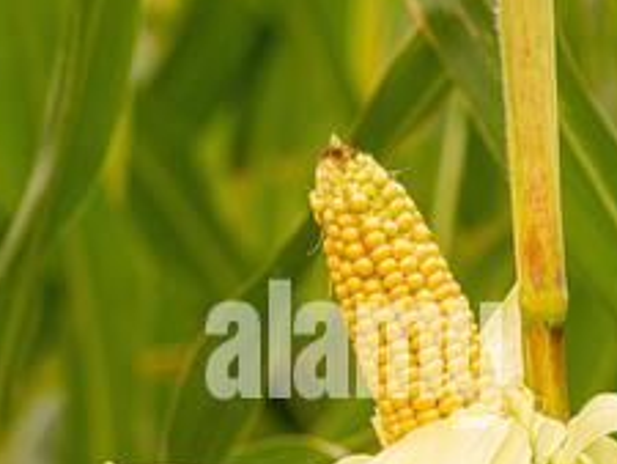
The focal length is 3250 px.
What's the range from the camera to the corn cob at (x=396, y=297)?
1.32 m.

Is the point at (x=72, y=94) further away from the camera than the point at (x=196, y=253)?
No.

Checking: how far is the point at (x=382, y=297) from my camera right now?
1.33 m.

Depth estimate for the point at (x=111, y=75), please.
1.76 m.

